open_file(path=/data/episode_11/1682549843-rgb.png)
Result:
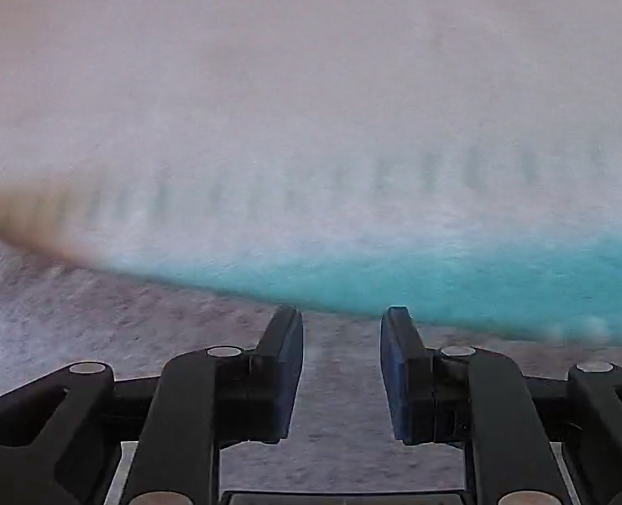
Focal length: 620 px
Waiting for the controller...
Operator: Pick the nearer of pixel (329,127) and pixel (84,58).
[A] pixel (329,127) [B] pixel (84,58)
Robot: [A] pixel (329,127)
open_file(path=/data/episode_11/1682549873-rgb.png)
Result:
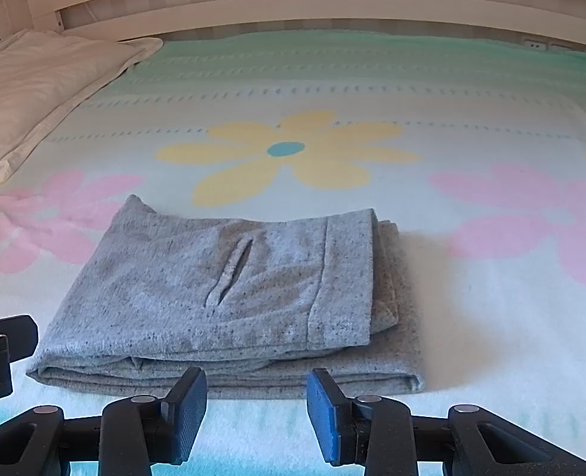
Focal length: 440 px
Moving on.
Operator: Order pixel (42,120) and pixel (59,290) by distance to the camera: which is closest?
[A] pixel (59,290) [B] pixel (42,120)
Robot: [A] pixel (59,290)
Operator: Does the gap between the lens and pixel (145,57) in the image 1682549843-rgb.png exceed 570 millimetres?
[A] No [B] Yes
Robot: [A] No
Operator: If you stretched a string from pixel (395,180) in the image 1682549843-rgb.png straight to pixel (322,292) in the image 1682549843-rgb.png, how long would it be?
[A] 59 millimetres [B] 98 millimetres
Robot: [A] 59 millimetres
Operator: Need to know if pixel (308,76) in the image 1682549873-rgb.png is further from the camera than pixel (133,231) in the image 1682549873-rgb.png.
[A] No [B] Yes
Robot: [B] Yes
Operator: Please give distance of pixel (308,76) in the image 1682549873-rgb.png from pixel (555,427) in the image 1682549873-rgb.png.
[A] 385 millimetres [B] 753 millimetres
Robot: [B] 753 millimetres
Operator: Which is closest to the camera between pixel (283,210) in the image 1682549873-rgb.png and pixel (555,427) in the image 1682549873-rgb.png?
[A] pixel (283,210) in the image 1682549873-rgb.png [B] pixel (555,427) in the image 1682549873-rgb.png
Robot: [B] pixel (555,427) in the image 1682549873-rgb.png
